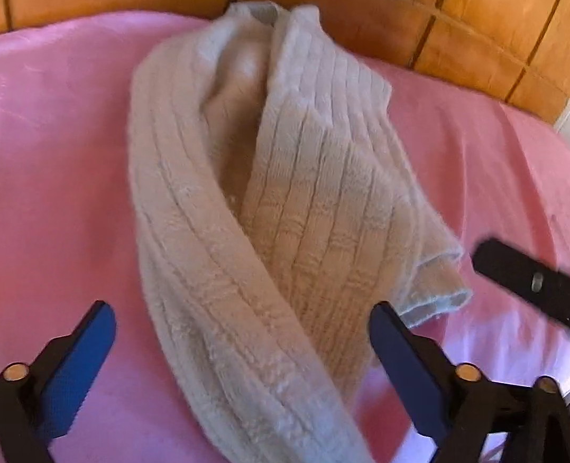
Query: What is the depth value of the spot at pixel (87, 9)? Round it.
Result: 37 centimeters.
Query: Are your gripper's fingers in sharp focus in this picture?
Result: No, they look blurry.
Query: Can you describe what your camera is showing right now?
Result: A beige ribbed knit item lies loosely bunched on a pink surface, with dark gripper parts in the foreground and brown tile-like panels along the top edge.
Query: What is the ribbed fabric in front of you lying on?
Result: A pink surface
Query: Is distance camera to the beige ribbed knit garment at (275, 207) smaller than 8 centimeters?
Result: No.
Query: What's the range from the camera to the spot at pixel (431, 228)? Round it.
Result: 20 centimeters.
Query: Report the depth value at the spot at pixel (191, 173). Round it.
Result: 16 centimeters.
